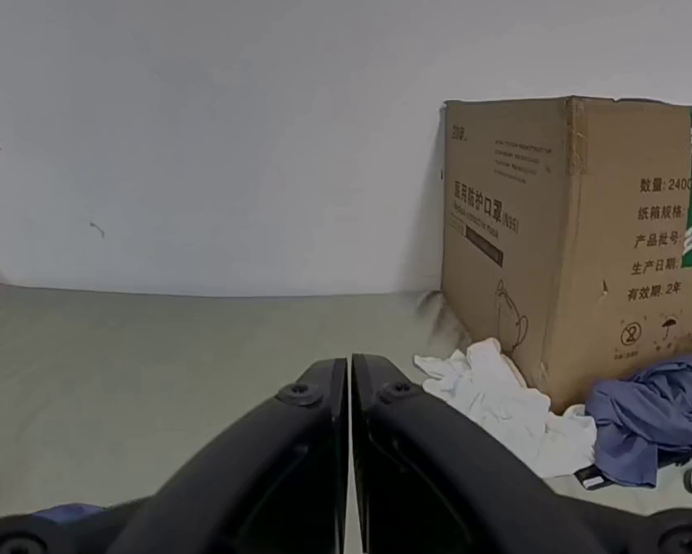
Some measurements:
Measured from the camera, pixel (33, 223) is 1137 mm away.
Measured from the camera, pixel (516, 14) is 1033 mm away.
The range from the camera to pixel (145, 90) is 1041 mm.
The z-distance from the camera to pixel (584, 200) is 572 mm.
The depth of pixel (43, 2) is 931 mm.
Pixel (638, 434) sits 578 mm from the camera.
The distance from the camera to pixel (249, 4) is 987 mm.
